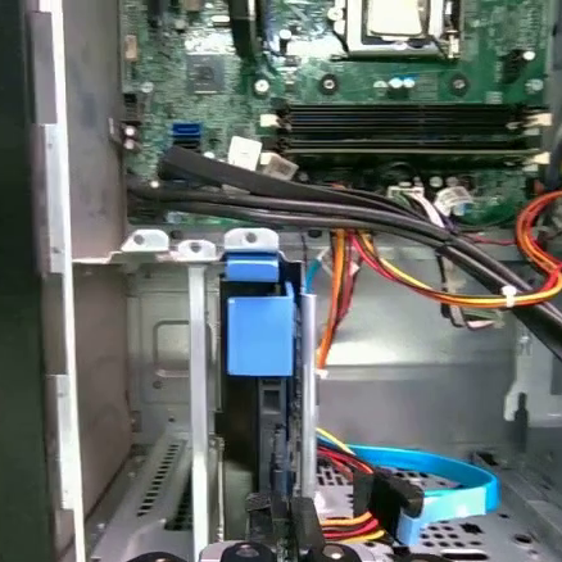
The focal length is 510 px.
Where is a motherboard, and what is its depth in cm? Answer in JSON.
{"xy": [368, 95], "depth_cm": 29.3}
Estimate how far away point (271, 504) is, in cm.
14.8
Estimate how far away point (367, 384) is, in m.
0.327
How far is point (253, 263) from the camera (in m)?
0.159
